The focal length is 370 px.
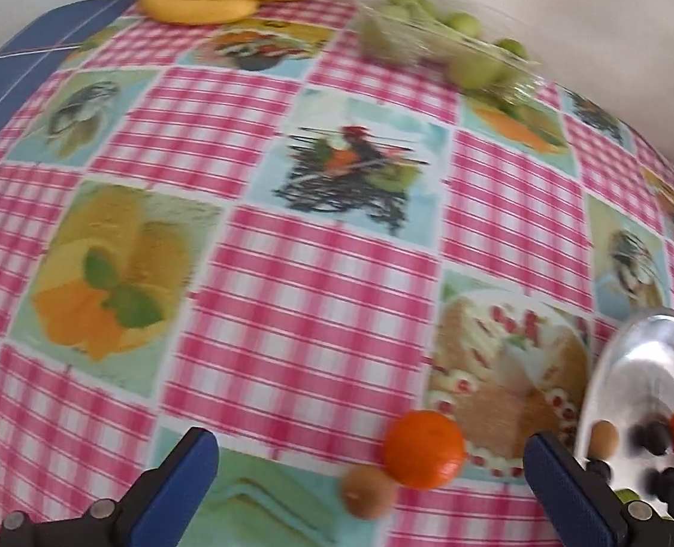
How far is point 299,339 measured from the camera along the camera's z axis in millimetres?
184

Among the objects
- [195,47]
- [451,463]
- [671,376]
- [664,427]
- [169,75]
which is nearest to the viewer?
[451,463]

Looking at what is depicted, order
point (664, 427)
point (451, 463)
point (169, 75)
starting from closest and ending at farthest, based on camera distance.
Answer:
point (451, 463) < point (664, 427) < point (169, 75)

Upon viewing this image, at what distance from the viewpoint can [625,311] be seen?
222mm

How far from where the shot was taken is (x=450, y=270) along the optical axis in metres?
0.212

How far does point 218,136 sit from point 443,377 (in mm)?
213

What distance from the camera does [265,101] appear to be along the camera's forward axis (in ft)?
0.841

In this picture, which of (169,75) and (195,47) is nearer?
(169,75)

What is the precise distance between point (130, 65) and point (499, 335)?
0.385 metres

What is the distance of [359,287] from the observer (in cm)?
20.0

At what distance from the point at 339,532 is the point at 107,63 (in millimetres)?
433

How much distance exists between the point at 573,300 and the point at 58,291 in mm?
335

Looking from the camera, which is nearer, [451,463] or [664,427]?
[451,463]

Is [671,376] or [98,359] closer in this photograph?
[98,359]

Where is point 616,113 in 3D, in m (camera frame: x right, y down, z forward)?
(0.364, -0.235, 0.357)

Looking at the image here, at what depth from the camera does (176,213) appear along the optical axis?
0.678 feet

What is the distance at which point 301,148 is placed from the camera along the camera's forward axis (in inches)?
9.45

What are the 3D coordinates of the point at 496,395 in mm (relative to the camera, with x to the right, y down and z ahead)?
(88, 67, 182)

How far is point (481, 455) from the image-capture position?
16.7 centimetres

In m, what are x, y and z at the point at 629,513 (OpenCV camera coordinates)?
(0.065, 0.051, 0.049)

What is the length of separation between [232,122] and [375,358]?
191mm

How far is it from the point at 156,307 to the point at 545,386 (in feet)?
0.750

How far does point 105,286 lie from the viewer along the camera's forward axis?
0.182m
